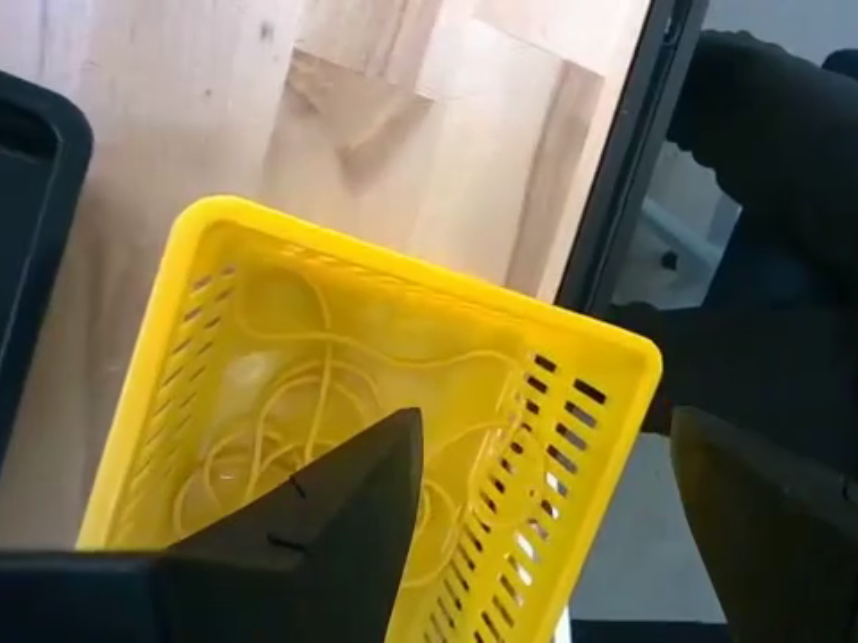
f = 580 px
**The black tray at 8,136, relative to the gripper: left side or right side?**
To line up with the black tray at 8,136, the gripper must shift left.

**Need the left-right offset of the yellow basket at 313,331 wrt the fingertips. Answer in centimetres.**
The left/right displacement of the yellow basket at 313,331 relative to the tool tip is 6.5 cm to the left.

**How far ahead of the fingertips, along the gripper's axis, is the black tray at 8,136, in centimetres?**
Looking down the gripper's axis, the fingertips are behind the black tray at 8,136 by 4.3 cm.

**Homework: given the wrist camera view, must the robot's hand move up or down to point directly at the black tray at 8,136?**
In the gripper's camera frame, the direction toward the black tray at 8,136 is up.

